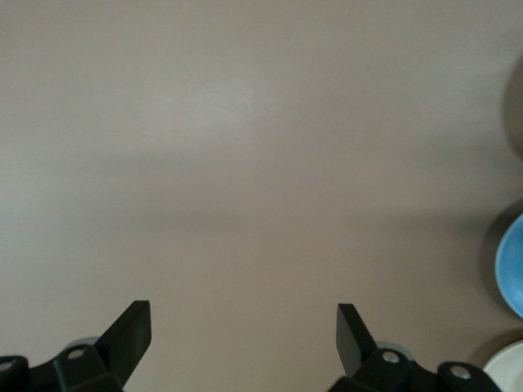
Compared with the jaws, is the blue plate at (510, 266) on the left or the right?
Looks like right.
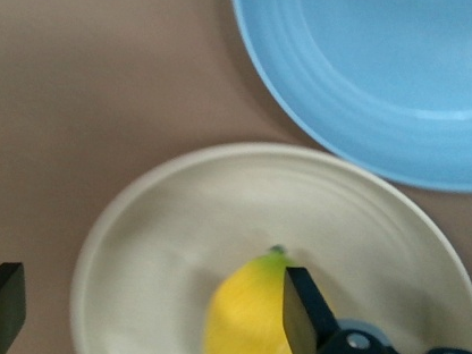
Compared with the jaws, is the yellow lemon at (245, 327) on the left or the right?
Looks like right.
